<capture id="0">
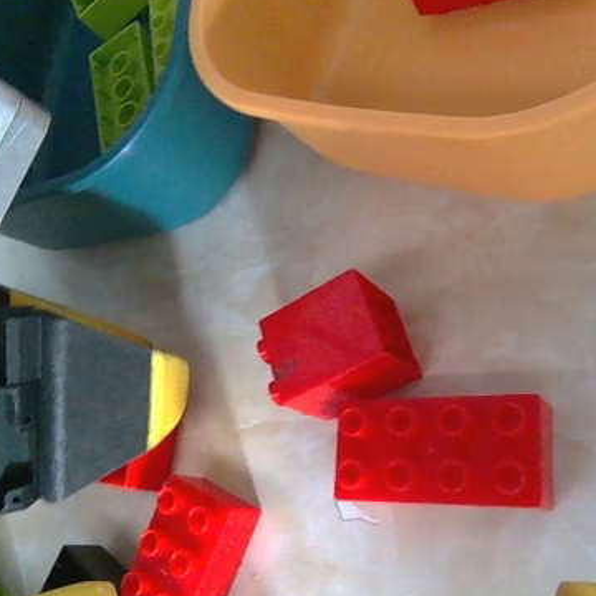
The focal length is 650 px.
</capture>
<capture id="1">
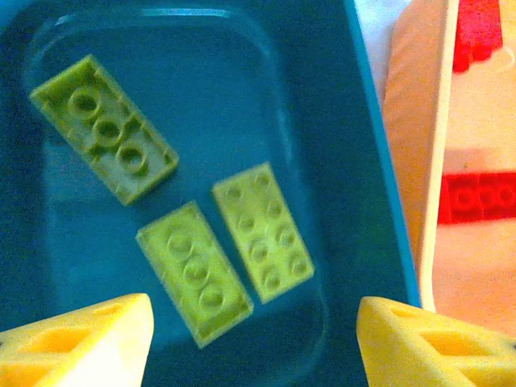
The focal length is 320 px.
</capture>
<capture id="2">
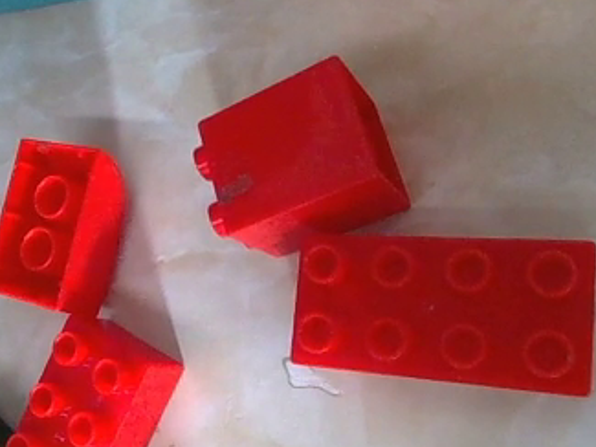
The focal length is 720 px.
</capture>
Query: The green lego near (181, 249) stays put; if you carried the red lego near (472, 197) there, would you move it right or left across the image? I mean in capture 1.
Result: Left
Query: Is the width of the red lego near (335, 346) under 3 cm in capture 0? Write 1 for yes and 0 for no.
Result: 0
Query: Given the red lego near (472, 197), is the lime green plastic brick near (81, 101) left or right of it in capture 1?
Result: Left
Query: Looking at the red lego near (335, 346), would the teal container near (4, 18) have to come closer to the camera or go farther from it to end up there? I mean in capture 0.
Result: Closer
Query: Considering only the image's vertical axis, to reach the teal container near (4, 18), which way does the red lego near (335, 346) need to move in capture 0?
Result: Up
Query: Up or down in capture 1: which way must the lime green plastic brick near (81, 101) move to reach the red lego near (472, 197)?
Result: Down
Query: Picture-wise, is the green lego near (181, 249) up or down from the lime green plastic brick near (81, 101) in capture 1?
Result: Down
